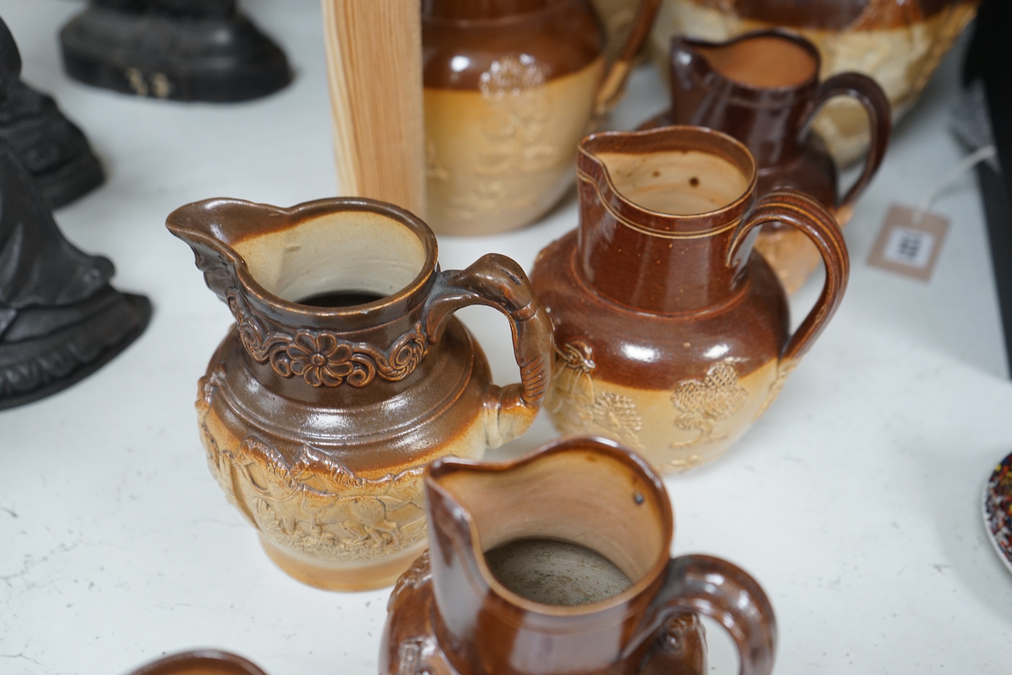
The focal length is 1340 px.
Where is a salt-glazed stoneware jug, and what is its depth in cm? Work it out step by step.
Position in the image: (350, 376)
Endpoints: (332, 200), (368, 586)
Apparent span = sqrt((368 - 332)**2 + (586 - 200)**2) = 388 px
Real span ~ 15.5 cm
Depth = focal length * real span / apparent span = 1340 * 15.5 / 388 = 53.5 cm
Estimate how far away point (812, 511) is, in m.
0.647
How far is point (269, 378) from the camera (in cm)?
53.4
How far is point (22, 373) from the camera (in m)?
0.669
